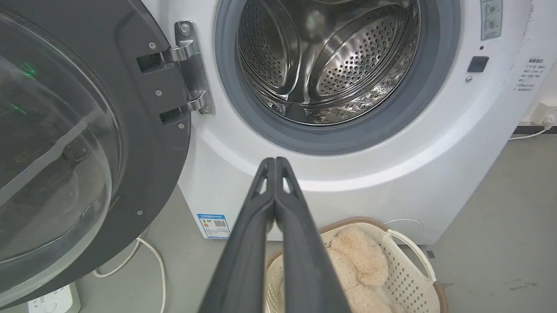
What's the length of the vector from the point at (x=159, y=33) to the point at (x=467, y=114) (cm)? Tell me briefly.
Estimated: 46.2 cm.
What's the length of the vector from the point at (x=279, y=290) to the point at (x=145, y=292) (cm)? Tell me briefly.
Estimated: 34.7 cm.
What's the length of the vector from the point at (x=143, y=288) to the point at (x=116, y=122) (cm)? Tell me briefly.
Estimated: 49.0 cm.
Tell me how far into the scene the point at (x=467, y=114) sits, measured from the camera. Report lengths in cm. Answer in a sentence.
It's about 34.5 cm away.
Quick one: how much further out is the point at (x=486, y=124) than the point at (x=159, y=33) (cm)? Answer in a sentence.
My estimate is 6.9 cm.
How far does the point at (x=116, y=122) lie from the point of view of this shot (cm)? Answer in a sentence.
The point at (x=116, y=122) sits about 27.5 cm away.
